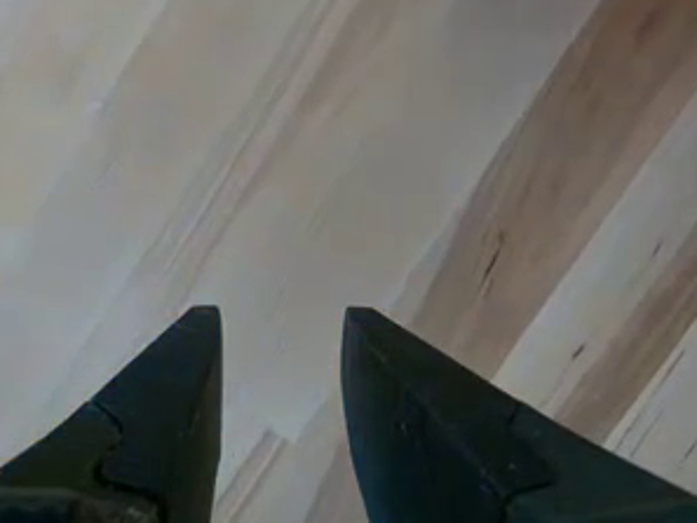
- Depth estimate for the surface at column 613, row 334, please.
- Close to 29.1 centimetres.
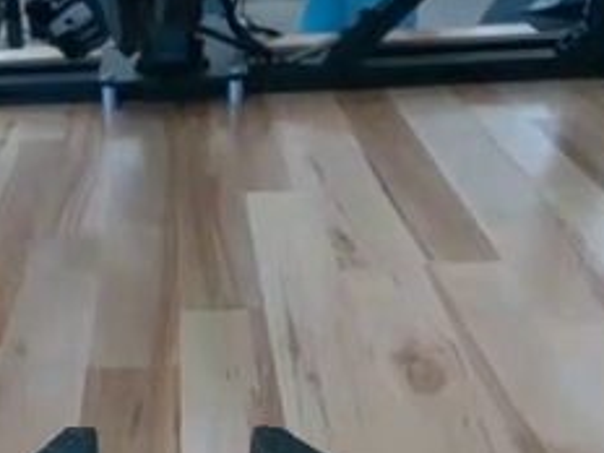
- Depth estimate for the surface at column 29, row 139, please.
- Close to 65.3 centimetres.
